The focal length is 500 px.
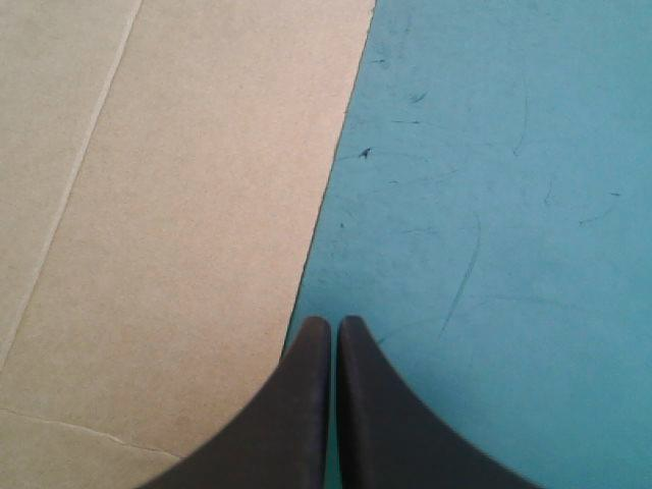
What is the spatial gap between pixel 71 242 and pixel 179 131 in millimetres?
60

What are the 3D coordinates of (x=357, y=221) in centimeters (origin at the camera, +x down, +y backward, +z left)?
(0.0, -20.2, -1.3)

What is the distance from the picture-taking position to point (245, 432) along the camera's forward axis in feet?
0.238

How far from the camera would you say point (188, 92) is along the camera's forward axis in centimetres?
21.0

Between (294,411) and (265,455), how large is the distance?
14mm

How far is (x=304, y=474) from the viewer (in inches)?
2.41

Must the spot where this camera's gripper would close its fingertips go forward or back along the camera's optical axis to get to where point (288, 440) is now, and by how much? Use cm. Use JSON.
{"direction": "back", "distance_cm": 5.2}

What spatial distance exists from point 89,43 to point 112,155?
0.165 ft

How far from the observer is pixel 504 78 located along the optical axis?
0.215 meters

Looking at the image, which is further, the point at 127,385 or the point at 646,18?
the point at 646,18

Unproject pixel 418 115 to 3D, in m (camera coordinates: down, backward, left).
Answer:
(-0.044, -0.211, -0.039)

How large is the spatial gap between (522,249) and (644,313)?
52 millimetres

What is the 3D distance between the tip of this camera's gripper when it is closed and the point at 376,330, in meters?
0.074

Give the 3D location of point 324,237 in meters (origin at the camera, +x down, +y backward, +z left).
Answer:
(0.007, -0.200, 0.000)

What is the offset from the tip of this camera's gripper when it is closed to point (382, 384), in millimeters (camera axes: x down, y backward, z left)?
(-4, 35, -9)

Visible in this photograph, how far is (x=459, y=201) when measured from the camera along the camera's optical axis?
20.5cm

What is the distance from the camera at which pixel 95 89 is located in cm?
20.9

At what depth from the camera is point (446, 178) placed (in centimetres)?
20.6

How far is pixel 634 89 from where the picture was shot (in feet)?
0.705

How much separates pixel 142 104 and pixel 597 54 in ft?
0.635

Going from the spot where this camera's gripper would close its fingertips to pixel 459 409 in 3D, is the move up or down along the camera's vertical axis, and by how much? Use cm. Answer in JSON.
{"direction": "down", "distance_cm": 3.8}

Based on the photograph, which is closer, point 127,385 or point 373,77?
point 127,385

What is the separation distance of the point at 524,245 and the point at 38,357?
0.624 ft

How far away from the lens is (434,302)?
7.73 inches
